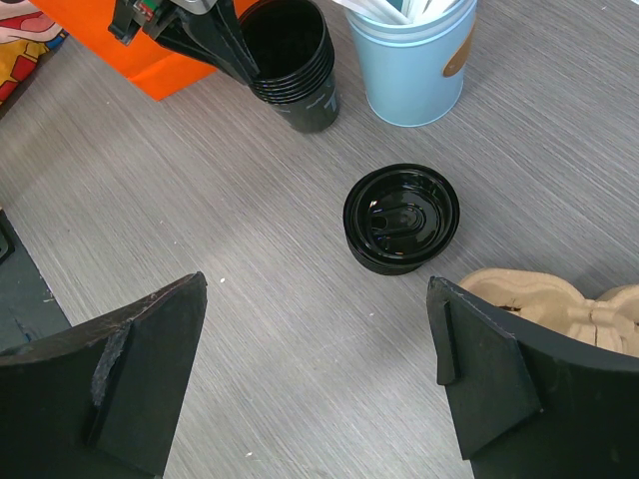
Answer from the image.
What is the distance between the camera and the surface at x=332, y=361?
Approximately 15.7 in.
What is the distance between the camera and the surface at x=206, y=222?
Approximately 18.4 in.
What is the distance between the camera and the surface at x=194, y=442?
Approximately 16.5 in.
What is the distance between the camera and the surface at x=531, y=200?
Approximately 15.1 in.
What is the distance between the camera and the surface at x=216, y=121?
Approximately 19.3 in.
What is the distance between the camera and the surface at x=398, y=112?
Approximately 15.8 in.
